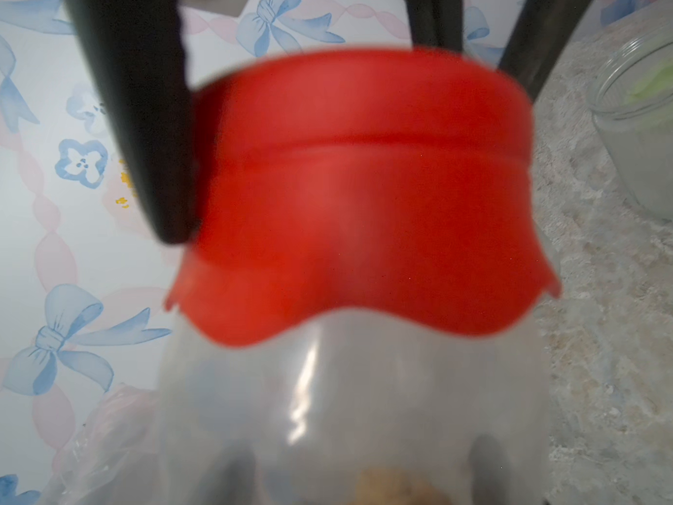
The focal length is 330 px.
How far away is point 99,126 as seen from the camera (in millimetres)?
489

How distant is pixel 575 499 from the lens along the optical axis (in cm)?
21.6

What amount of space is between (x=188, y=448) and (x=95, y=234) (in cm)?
53.7

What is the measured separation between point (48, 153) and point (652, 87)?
0.65 meters

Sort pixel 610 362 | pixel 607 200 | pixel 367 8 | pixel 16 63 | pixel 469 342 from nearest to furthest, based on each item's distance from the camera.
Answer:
pixel 469 342 → pixel 610 362 → pixel 607 200 → pixel 16 63 → pixel 367 8

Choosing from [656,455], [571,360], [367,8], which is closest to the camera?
[656,455]

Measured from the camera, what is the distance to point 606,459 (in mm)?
214

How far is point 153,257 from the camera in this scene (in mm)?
514

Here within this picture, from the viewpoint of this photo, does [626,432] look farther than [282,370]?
Yes

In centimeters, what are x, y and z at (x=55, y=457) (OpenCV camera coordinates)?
(-38.5, 26.5, 47.1)

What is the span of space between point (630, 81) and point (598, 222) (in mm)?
135

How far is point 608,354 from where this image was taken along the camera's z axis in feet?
0.81

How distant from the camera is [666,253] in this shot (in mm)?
251

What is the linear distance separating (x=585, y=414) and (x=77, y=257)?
61.3 cm

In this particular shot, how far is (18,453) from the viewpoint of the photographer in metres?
0.46

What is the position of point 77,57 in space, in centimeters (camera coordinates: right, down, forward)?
(-34.3, -24.2, 48.0)

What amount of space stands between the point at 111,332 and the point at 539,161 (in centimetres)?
64.0

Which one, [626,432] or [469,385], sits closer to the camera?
[469,385]

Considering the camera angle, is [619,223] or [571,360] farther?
[619,223]

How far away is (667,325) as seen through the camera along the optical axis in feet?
0.74

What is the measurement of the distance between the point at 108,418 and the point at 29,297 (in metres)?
0.42

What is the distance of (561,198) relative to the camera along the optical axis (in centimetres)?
36.4

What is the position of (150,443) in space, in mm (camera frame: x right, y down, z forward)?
(-82, 80, 150)
